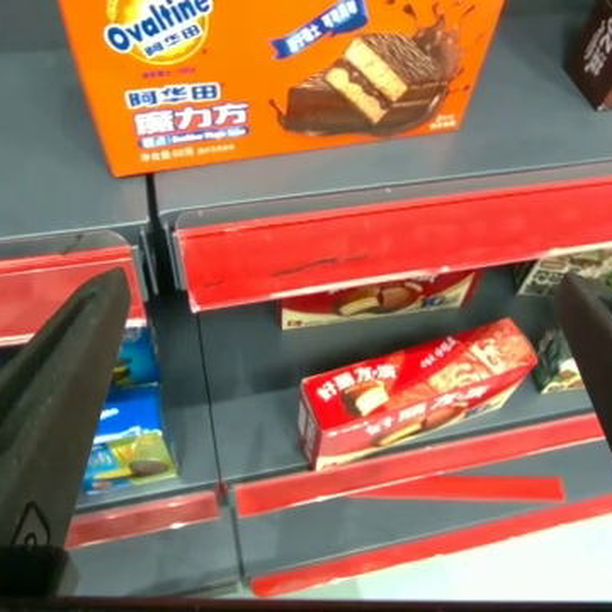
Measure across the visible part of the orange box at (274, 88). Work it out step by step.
Actual size ≈ 17.2 cm
Edges: (85, 88), (471, 88)
Apparent size = 471 − 85 = 386 px
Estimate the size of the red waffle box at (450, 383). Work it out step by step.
Actual size ≈ 25.5 cm
Edges: (299, 428), (535, 358)
Apparent size = √((535 − 299)² + (428 − 358)²) = 246 px
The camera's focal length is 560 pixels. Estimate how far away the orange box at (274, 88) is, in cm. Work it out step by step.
Distance = focal length × actual size ÷ apparent size = 560 × 17.2 ÷ 386 = 25.0 cm
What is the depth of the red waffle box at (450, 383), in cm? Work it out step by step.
Distance = focal length × actual size ÷ apparent size = 560 × 25.5 ÷ 246 = 58.0 cm
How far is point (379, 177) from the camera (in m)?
0.266
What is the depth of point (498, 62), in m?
0.319
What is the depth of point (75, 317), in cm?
10.0
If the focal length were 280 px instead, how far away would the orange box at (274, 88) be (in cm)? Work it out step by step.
Distance = focal length × actual size ÷ apparent size = 280 × 17.2 ÷ 386 = 12.5 cm
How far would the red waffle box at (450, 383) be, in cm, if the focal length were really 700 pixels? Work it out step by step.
Distance = focal length × actual size ÷ apparent size = 700 × 25.5 ÷ 246 = 72.6 cm
